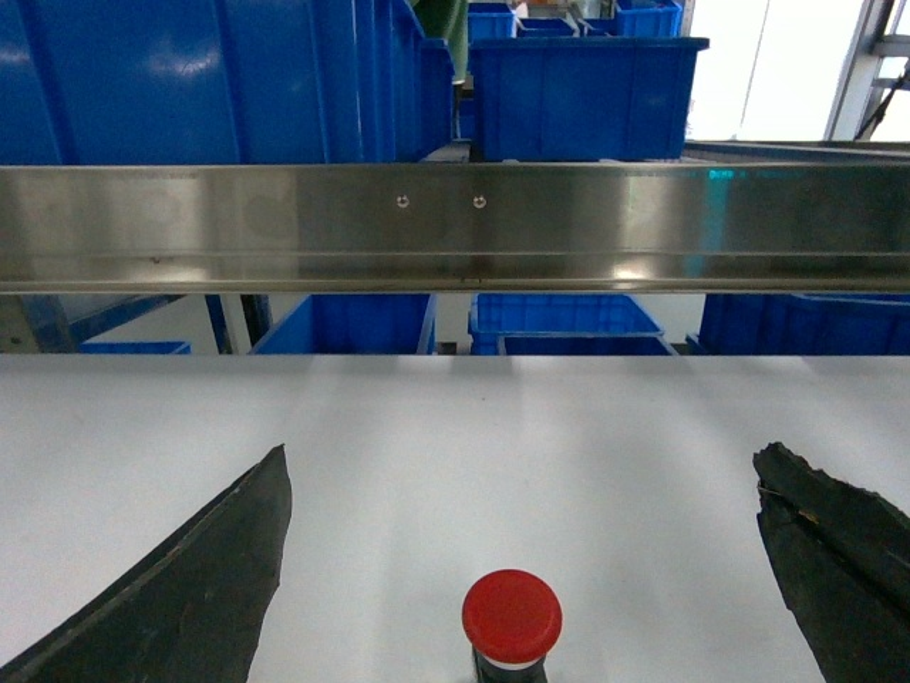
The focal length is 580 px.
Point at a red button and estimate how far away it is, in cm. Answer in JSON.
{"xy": [514, 626], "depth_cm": 20.7}
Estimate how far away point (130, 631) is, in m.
0.066
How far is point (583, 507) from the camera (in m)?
0.369
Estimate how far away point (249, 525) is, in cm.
8.7
